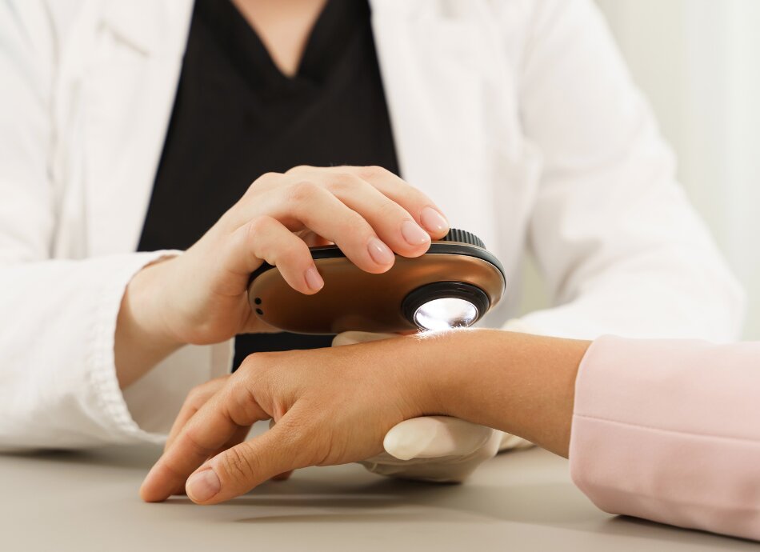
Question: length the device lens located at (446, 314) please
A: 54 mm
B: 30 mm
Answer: B

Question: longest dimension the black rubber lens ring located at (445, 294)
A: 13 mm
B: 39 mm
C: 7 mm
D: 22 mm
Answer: B

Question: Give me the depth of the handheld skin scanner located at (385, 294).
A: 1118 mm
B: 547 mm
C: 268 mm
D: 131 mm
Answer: B

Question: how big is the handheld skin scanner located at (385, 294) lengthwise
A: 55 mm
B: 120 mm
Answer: B

